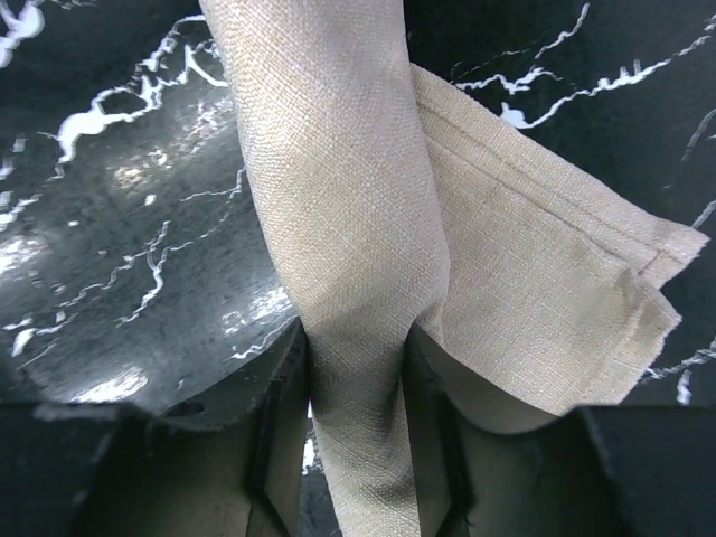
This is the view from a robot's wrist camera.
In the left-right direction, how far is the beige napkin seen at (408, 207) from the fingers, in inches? Roughly 0.6 inches right for the beige napkin.
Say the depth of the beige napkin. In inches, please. 4.7 inches from the camera.
